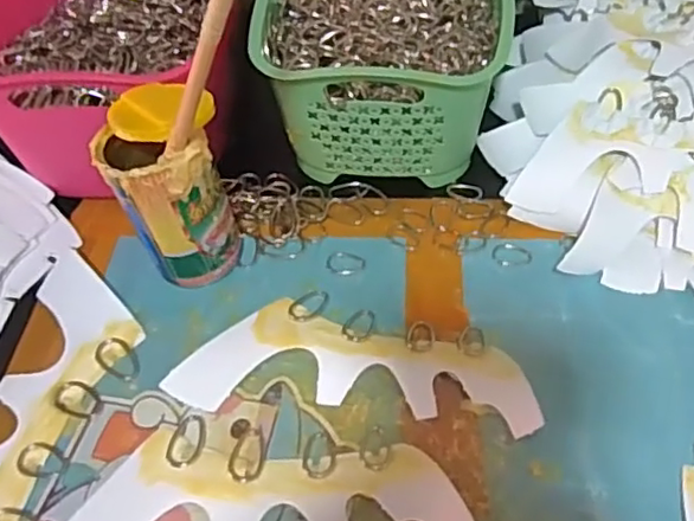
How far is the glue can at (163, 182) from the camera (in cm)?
48.3
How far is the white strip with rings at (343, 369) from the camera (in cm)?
45.4
